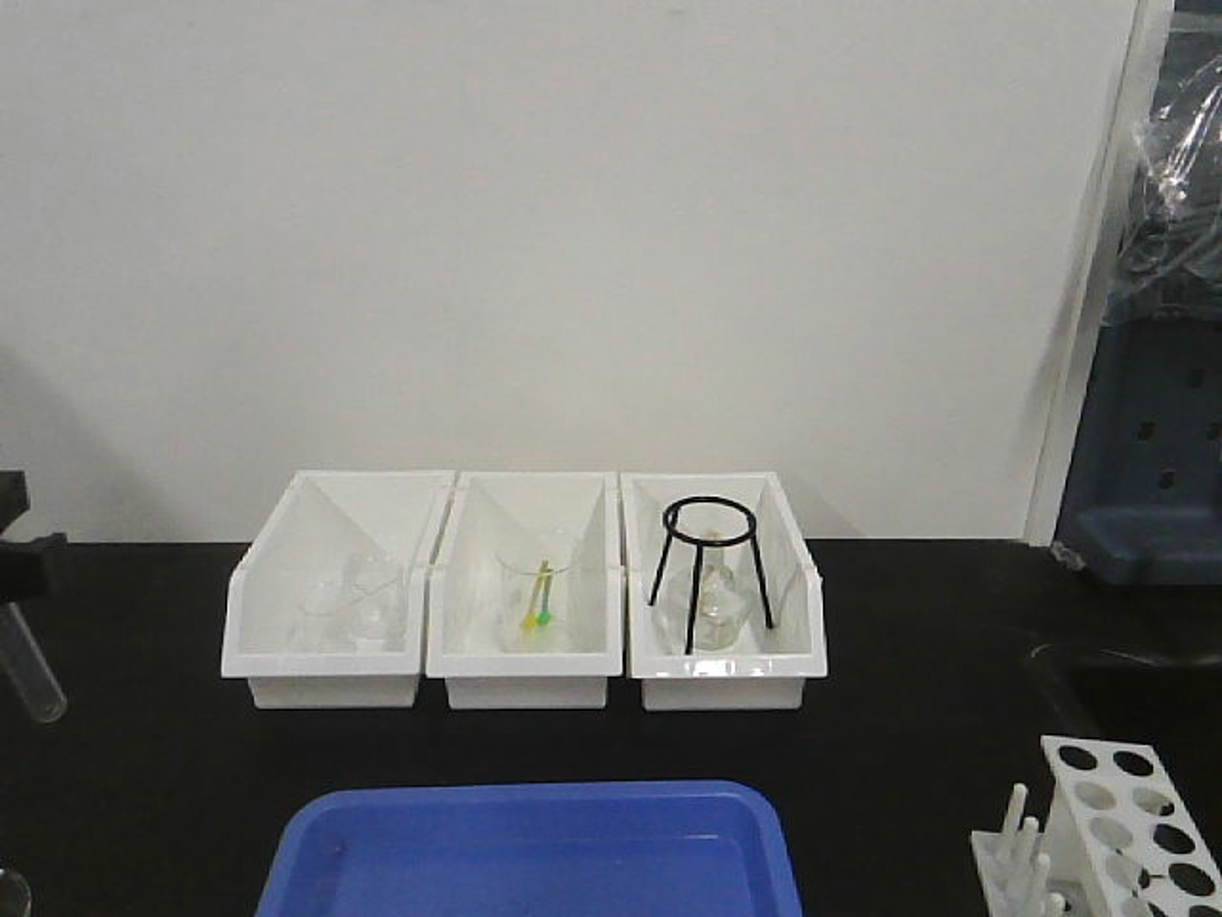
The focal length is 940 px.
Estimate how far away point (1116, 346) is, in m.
0.901
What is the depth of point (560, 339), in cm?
93.4
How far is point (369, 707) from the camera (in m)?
0.779
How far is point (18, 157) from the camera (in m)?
0.847
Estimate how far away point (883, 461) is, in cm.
98.5
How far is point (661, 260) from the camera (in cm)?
89.9
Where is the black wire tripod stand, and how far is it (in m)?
(671, 530), 0.933 m
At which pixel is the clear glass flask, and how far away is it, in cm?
(718, 589), 85.0 cm
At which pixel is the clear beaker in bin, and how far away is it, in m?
(535, 614), 0.859 m
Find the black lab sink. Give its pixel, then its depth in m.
(1064, 698), 0.789 m
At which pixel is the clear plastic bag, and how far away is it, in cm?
(1169, 256), 81.5 cm
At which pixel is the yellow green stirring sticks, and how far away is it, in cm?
(539, 614), 85.8 cm
